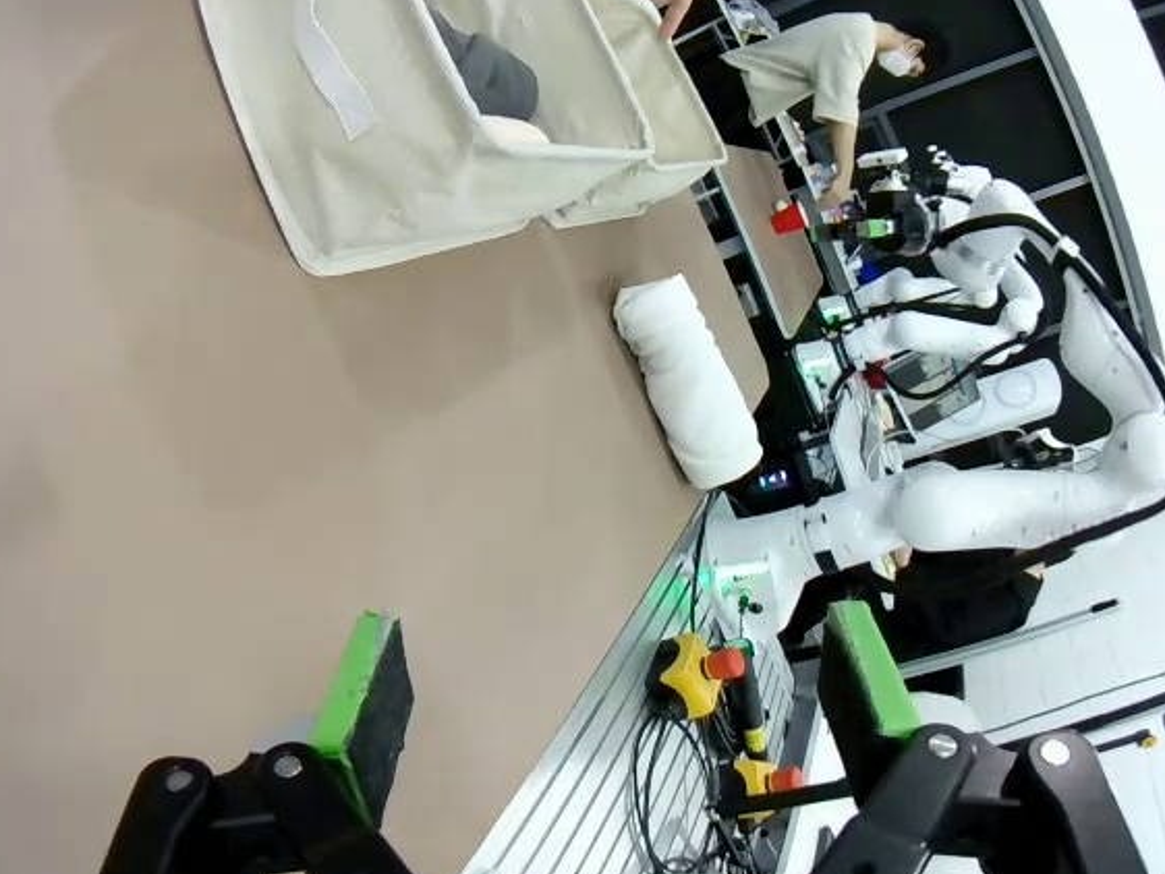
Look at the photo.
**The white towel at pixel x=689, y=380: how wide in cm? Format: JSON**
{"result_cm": 8.1}

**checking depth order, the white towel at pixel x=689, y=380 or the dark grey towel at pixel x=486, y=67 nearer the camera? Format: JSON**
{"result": "dark grey towel"}

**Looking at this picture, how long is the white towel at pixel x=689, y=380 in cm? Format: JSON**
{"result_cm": 21.1}

